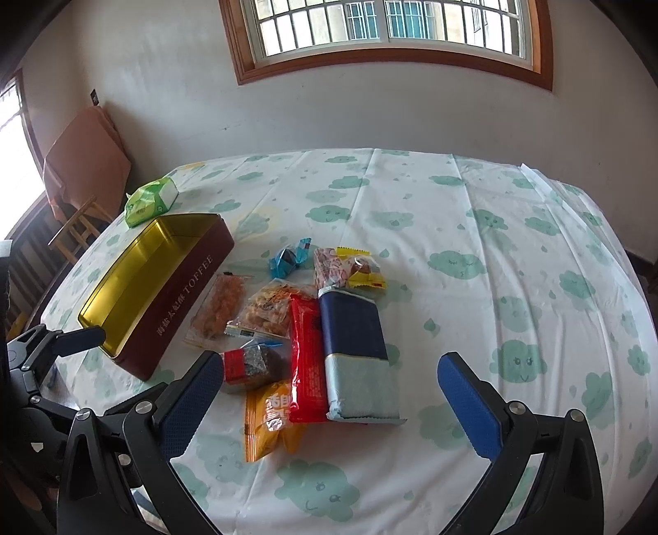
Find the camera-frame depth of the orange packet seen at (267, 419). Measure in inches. 6.1 inches
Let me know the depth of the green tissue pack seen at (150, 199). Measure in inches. 17.8 inches
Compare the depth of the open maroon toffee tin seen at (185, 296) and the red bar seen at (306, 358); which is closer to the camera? the red bar
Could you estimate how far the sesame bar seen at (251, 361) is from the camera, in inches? 7.2 inches
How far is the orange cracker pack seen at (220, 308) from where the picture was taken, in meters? 0.250 meters
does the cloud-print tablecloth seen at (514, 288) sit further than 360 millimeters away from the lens nope
